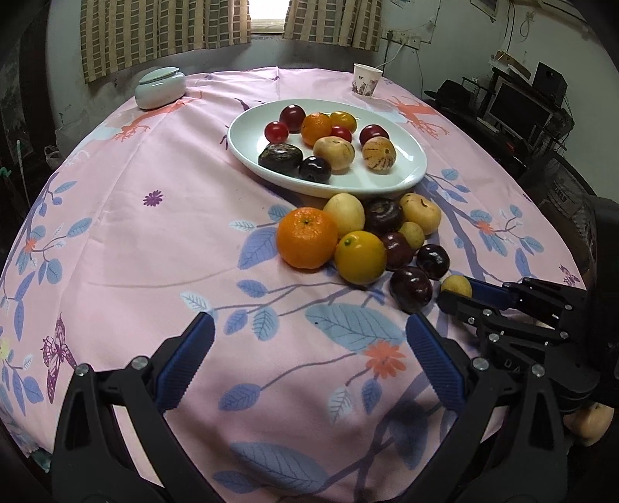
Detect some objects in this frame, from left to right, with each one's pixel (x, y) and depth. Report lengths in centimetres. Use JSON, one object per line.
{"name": "white ceramic jar", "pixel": [159, 88], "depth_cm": 37.5}
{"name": "white oval plate", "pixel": [246, 139], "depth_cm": 27.6}
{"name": "red cherry tomato", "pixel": [276, 132], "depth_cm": 27.2}
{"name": "red cherry tomato", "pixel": [293, 116], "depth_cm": 29.6}
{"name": "pale yellow fruit", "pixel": [339, 152], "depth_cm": 23.9}
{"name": "red cherry tomato", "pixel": [340, 131], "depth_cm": 28.2}
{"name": "pale yellow fruit", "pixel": [347, 212], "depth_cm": 18.7}
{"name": "white paper cup", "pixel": [366, 78], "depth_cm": 45.0}
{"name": "red cherry tomato", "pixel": [371, 131], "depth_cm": 27.9}
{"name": "pale yellow fruit", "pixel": [414, 234], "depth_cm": 19.3}
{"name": "pale yellow fruit", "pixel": [418, 209], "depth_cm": 20.7}

